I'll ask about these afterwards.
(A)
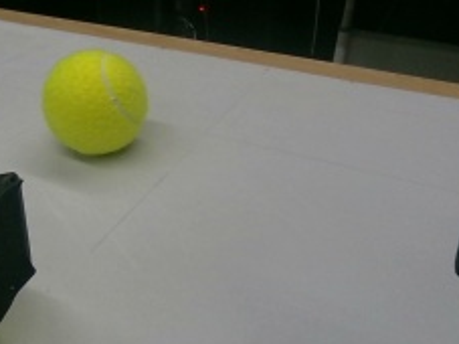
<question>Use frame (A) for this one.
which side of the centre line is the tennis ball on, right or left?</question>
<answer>left</answer>
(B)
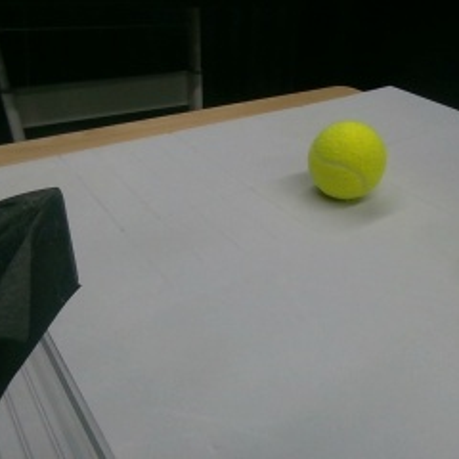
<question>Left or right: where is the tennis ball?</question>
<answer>right</answer>
